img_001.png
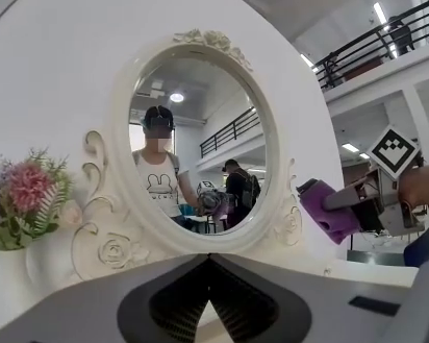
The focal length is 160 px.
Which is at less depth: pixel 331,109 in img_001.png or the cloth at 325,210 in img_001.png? cloth at 325,210 in img_001.png
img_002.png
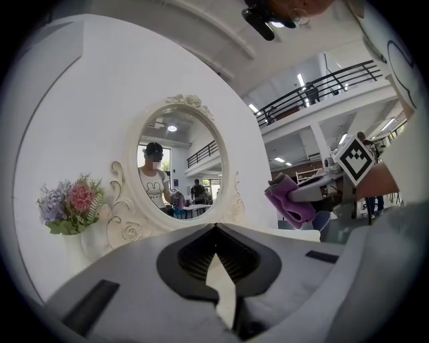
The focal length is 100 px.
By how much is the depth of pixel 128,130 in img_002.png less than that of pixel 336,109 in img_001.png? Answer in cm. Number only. 215
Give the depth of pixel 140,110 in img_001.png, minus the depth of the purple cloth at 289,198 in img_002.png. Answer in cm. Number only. 14
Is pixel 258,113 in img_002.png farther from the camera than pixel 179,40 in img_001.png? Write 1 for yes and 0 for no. 1
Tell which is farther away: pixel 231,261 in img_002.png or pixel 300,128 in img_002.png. pixel 300,128 in img_002.png
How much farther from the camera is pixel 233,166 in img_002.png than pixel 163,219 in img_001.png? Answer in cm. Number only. 33
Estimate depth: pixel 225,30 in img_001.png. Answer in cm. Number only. 52
